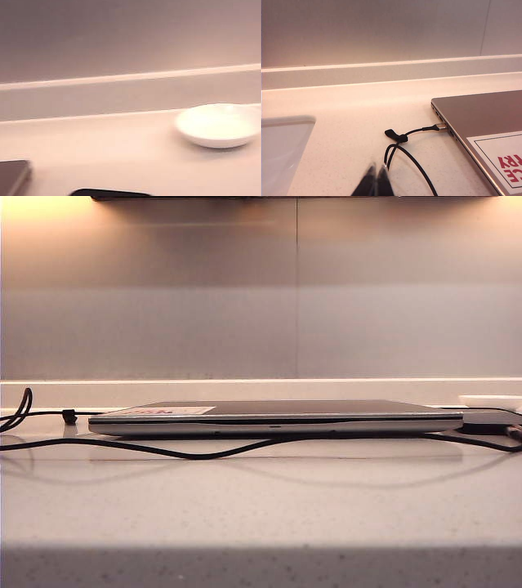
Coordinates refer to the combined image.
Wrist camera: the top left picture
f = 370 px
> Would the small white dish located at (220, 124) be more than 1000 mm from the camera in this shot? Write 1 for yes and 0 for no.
0
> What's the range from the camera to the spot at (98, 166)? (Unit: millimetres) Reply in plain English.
It's about 389 mm away.
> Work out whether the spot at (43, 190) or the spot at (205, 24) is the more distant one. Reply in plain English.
The spot at (205, 24) is deeper.
